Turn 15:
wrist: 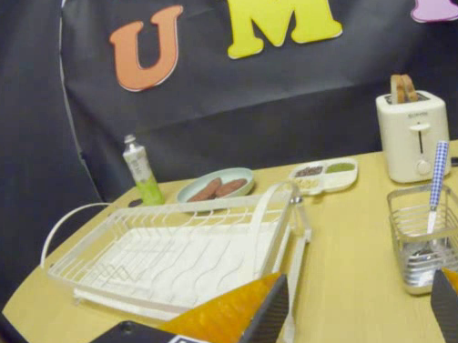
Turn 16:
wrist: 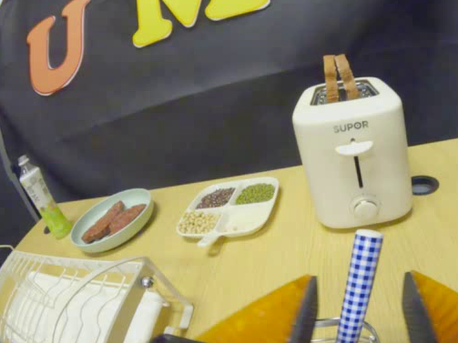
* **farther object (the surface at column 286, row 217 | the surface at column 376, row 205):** The surface at column 286, row 217
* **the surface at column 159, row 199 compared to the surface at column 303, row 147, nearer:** The surface at column 303, row 147
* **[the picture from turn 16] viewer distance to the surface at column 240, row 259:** 362 millimetres
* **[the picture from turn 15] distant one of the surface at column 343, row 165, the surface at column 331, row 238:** The surface at column 343, row 165
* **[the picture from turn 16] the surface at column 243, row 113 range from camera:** 636 millimetres
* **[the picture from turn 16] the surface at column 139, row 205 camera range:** 610 millimetres
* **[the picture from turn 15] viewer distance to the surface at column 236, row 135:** 906 millimetres
